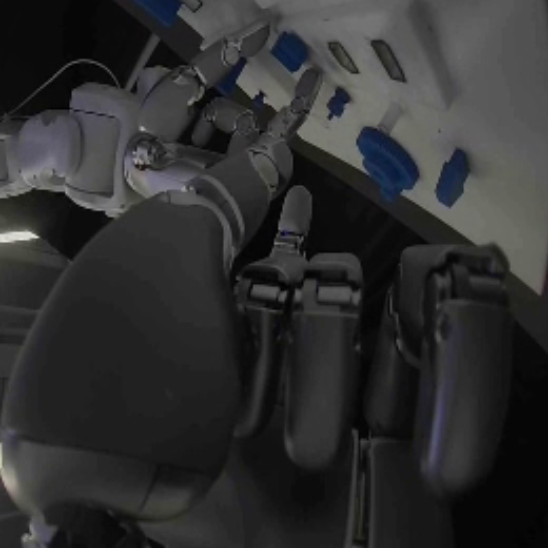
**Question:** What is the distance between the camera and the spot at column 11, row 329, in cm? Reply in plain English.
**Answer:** The range from the camera to the spot at column 11, row 329 is 162.7 centimeters.

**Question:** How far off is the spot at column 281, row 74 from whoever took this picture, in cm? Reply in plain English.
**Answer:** From the viewpoint of this photo, the spot at column 281, row 74 is 25.4 centimeters away.

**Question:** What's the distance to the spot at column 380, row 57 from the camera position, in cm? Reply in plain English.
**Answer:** Seen from the camera, the spot at column 380, row 57 lies at a depth of 13.2 centimeters.

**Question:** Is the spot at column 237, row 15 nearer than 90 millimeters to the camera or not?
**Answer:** no

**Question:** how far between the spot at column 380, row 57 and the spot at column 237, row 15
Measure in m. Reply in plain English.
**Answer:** The actual distance between the spot at column 380, row 57 and the spot at column 237, row 15 is close to 0.153 meters.

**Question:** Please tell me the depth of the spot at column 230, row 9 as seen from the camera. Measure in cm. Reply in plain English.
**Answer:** The estimated depth of the spot at column 230, row 9 from the camera is 21.0 centimeters.

